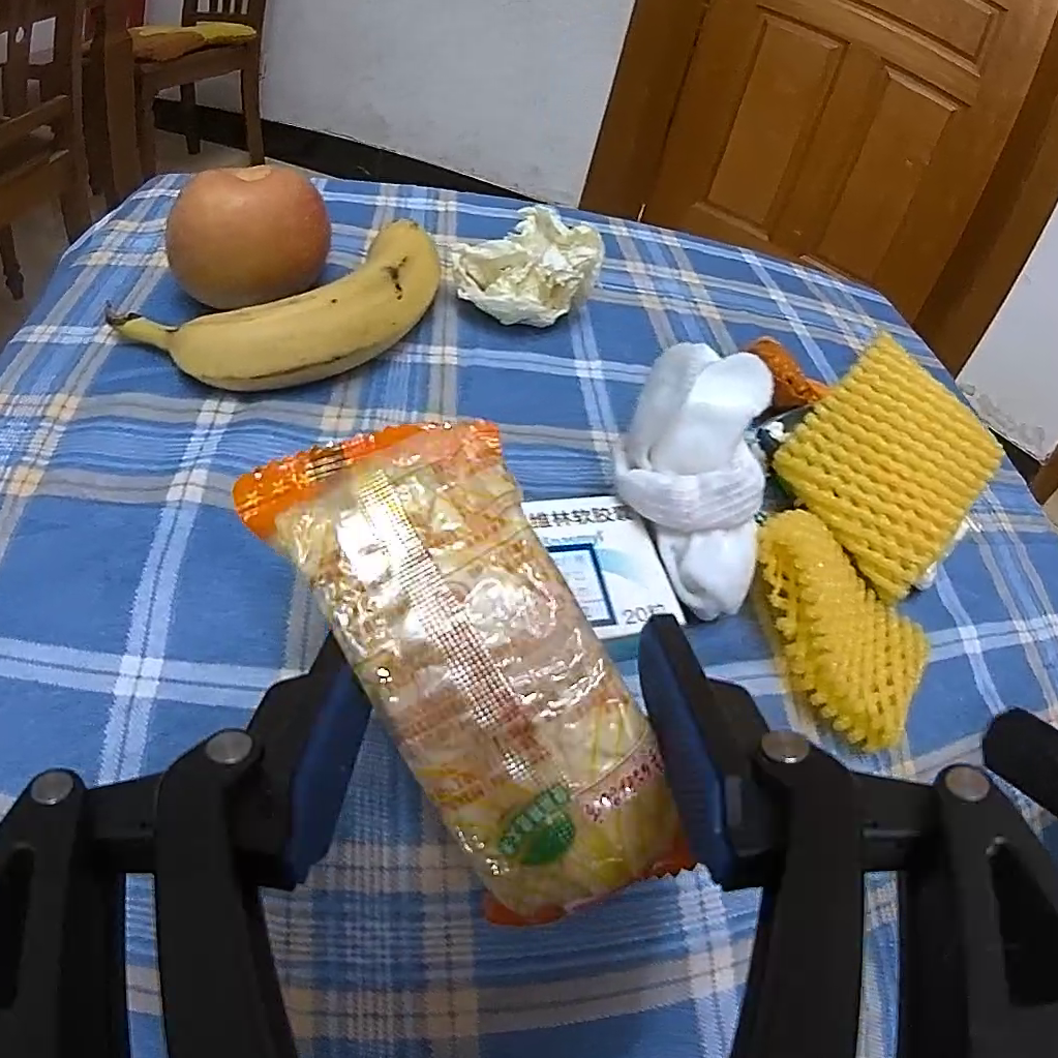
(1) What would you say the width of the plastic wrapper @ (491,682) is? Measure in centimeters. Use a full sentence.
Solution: The breadth of the plastic wrapper @ (491,682) is about 3.7 cm.
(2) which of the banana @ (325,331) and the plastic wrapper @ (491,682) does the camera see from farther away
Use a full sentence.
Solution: Comparing how far the banana @ (325,331) and the plastic wrapper @ (491,682) are from the camera, the farther is the banana.
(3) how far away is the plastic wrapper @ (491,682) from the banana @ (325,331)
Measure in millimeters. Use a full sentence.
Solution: Measured point to point, the banana @ (325,331) and the plastic wrapper @ (491,682) are 160 mm apart.
